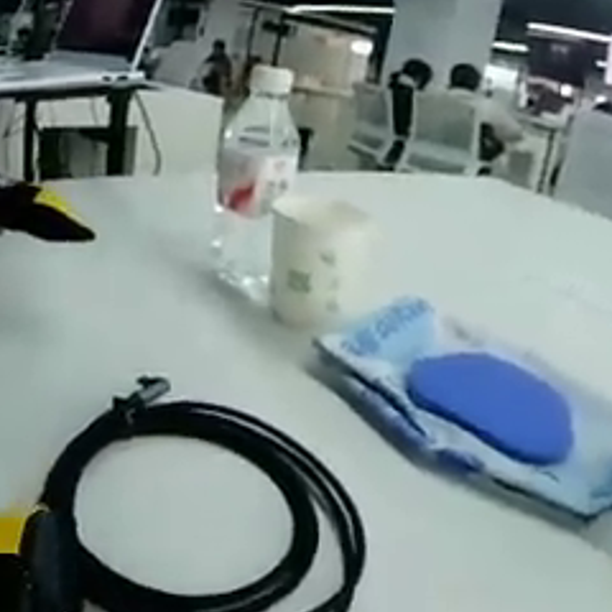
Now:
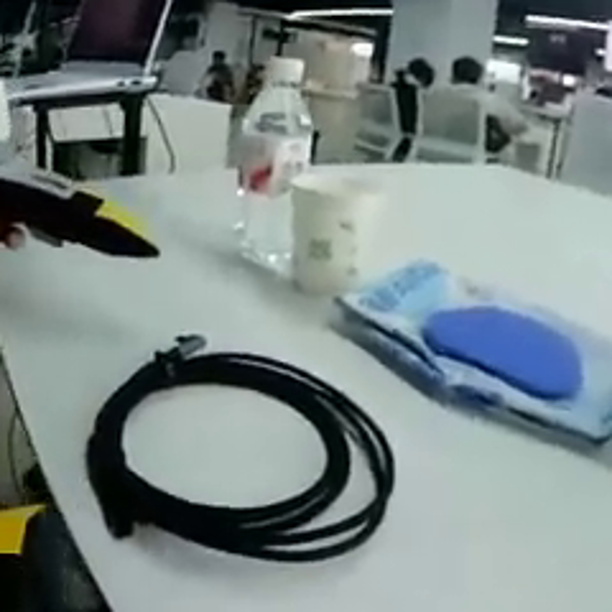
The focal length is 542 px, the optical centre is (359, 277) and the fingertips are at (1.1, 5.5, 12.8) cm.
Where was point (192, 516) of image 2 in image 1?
[143, 601]
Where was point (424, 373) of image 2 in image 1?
[404, 432]
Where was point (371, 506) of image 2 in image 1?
[336, 595]
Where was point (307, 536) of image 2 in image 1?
out of view
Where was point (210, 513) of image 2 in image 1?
[162, 600]
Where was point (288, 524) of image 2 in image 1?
out of view
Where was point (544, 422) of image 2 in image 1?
[530, 493]
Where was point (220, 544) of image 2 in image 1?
out of view
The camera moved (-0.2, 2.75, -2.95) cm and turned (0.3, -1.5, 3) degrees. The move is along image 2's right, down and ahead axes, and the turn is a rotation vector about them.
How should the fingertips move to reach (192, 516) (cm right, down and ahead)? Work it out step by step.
Match in image 1: (143, 601)
Lens distortion: too large to triangulate
Estimated depth ≈ 18.2 cm
Right of the camera ≈ -6.3 cm
Down from the camera ≈ 9.0 cm
Offset = (right, down, depth) - fingertips = (-6.3, 9.0, 18.2) - (1.1, 5.5, 12.8) = (-7.4, 3.5, 5.4) cm
Would closing now pinch that exact spot? no
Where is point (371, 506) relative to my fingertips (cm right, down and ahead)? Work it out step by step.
Match in image 1: (336, 595)
Lens distortion: too large to triangulate
Estimated depth ≈ 20.5 cm
Right of the camera ≈ 0.4 cm
Down from the camera ≈ 9.2 cm
Offset = (right, down, depth) - fingertips = (0.4, 9.2, 20.5) - (1.1, 5.5, 12.8) = (-0.7, 3.7, 7.7) cm
Would closing now pinch that exact spot? no
